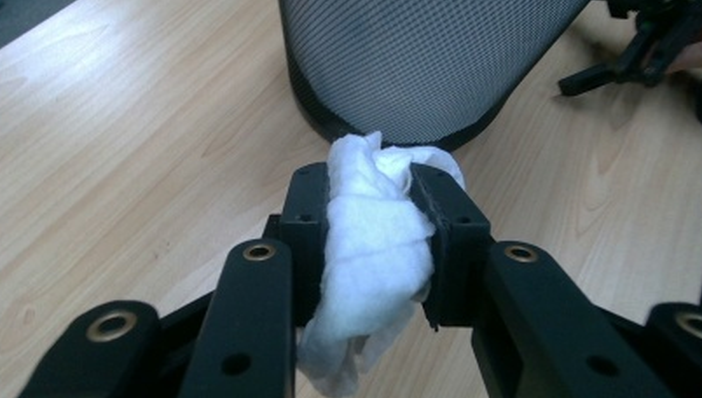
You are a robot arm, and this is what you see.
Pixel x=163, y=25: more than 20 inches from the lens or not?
Nope.
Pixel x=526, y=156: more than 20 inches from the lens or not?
Nope.
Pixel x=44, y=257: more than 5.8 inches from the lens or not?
Yep.
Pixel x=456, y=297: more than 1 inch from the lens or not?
Yep.
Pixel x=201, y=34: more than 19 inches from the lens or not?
Nope.
